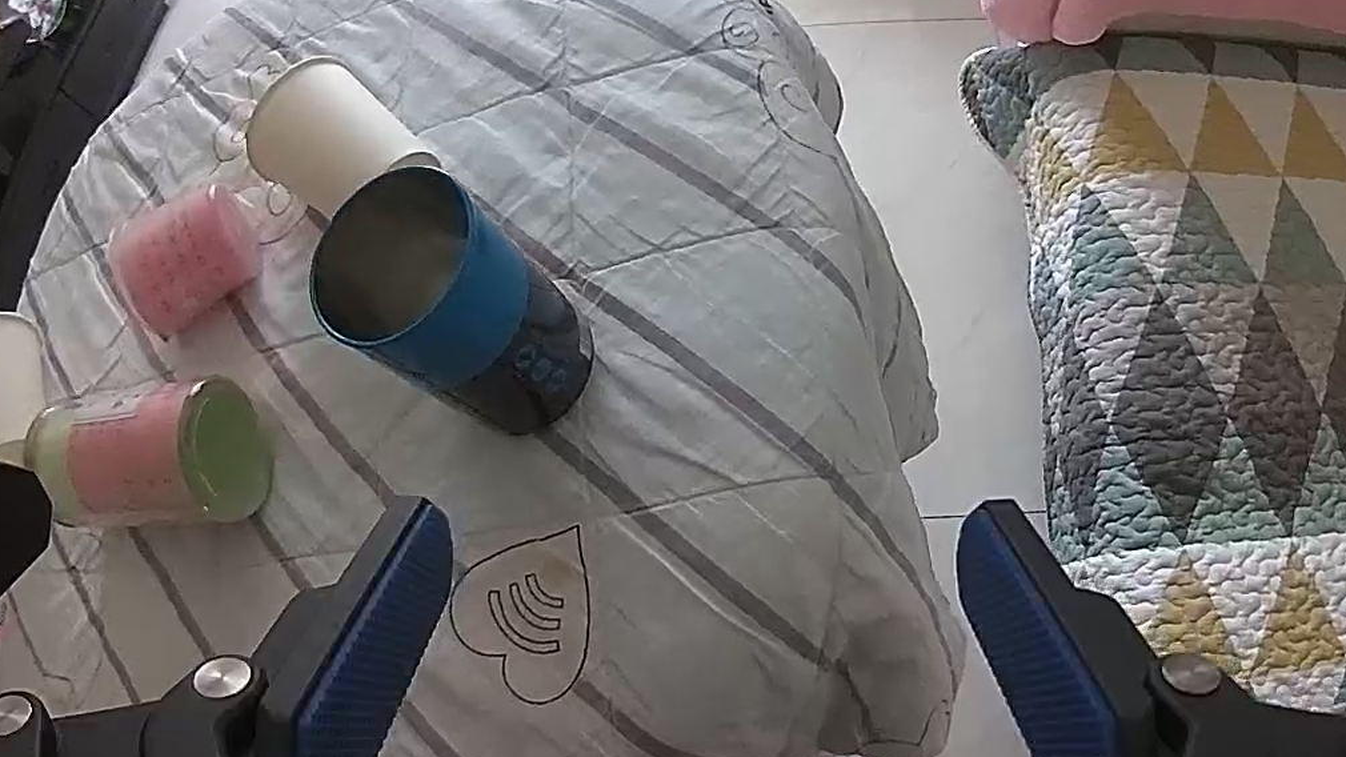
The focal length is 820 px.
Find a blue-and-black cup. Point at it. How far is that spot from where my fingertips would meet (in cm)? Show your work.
Where the fingertips would meet: at (708, 527), depth ≈ 12.9 cm
Blue-and-black cup: at (475, 328), depth ≈ 26.1 cm
Ahead = object depth - fingertip depth = 26.1 - 12.9 = 13.2 cm
Right of the fingertips ≈ -7.5 cm
Down from the fingertips ≈ -2.8 cm
Total distance = √(ahead² + right² + down²) = √(13.2² + (-7.5)² + (-2.8)²) = 15.4 cm
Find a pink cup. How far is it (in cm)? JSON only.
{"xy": [179, 256], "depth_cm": 35.7}
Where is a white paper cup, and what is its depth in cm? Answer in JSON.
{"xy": [319, 135], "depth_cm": 35.4}
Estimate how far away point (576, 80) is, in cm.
40.4
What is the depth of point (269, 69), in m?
0.465
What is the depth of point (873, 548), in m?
0.321
